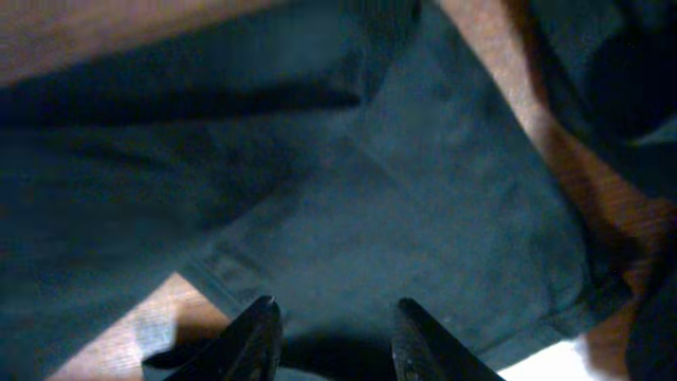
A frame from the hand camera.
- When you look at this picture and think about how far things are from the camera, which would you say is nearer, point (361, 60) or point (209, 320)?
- Comparing point (361, 60) and point (209, 320), the smaller distance from the camera belongs to point (361, 60).
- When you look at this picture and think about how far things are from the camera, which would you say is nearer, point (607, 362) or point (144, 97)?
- Comparing point (607, 362) and point (144, 97), the smaller distance from the camera belongs to point (144, 97).
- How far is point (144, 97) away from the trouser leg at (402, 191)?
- Measured in 3D, the distance from point (144, 97) to the trouser leg at (402, 191) is 11.1 centimetres.
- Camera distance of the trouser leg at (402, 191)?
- The estimated depth of the trouser leg at (402, 191) from the camera is 14.5 centimetres.
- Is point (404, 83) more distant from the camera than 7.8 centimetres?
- Yes
